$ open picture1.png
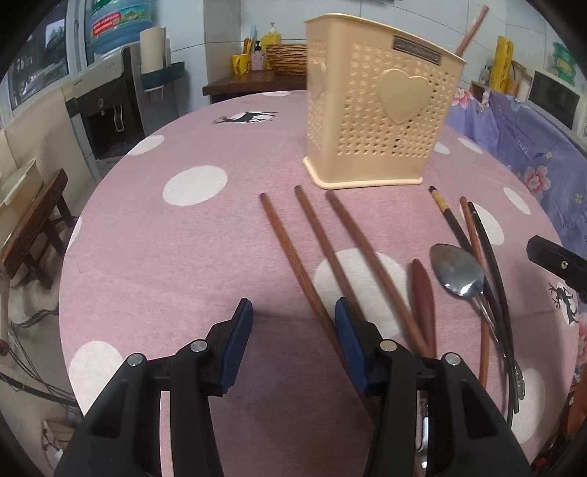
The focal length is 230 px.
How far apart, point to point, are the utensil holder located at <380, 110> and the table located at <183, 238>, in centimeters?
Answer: It's about 18.7 cm.
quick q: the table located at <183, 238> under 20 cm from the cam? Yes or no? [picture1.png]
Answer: Yes
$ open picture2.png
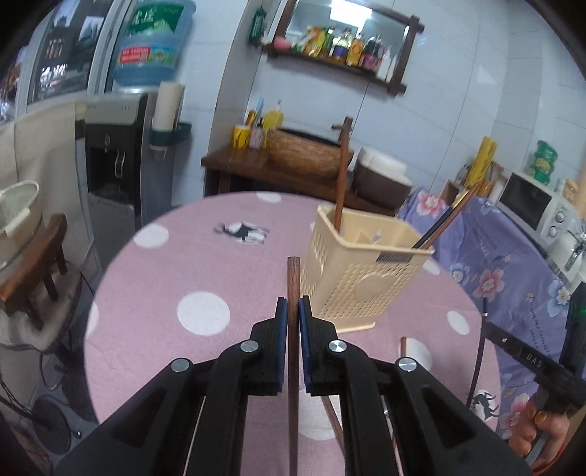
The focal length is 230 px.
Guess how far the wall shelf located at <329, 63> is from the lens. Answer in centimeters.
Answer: The depth is 81.3 cm.
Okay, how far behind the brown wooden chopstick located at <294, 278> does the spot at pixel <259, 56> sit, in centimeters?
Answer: I'd say 72.1 cm.
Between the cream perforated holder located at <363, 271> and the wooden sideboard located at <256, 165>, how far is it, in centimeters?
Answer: 72.6 cm
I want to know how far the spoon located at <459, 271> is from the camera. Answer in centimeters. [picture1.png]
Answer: Roughly 13.4 cm from the viewpoint.
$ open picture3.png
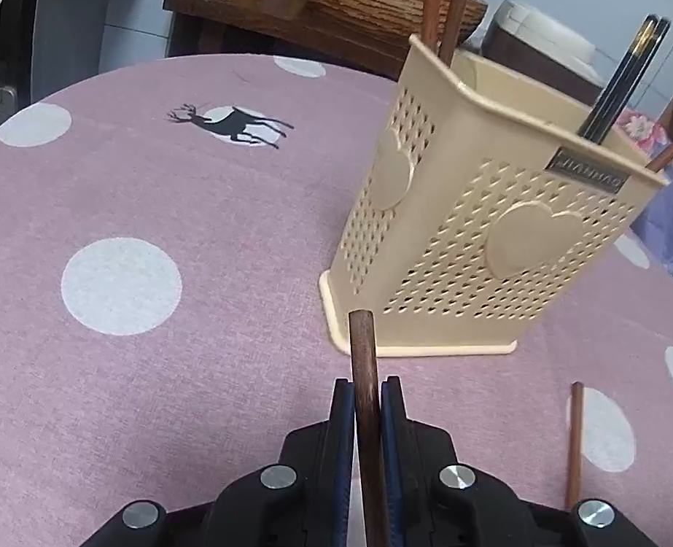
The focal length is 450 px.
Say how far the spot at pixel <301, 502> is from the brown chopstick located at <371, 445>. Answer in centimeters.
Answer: Just about 4.5 cm.
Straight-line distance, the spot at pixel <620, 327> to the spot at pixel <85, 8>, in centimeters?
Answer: About 98.9 cm.
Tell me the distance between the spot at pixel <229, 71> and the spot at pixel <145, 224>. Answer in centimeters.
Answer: About 27.2 cm.
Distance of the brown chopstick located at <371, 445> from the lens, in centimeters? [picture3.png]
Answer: Looks like 11.6 cm.
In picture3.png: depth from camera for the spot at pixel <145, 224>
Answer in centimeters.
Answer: The depth is 26.1 cm.
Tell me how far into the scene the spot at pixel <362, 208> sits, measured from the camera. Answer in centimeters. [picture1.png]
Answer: Estimated at 18.9 cm.
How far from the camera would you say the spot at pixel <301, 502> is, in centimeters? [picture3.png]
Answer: Roughly 7.4 cm.
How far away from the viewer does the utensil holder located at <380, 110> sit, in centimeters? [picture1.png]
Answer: About 14.7 cm.
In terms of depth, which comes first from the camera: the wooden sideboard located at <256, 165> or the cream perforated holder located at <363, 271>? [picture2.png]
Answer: The cream perforated holder is closest.
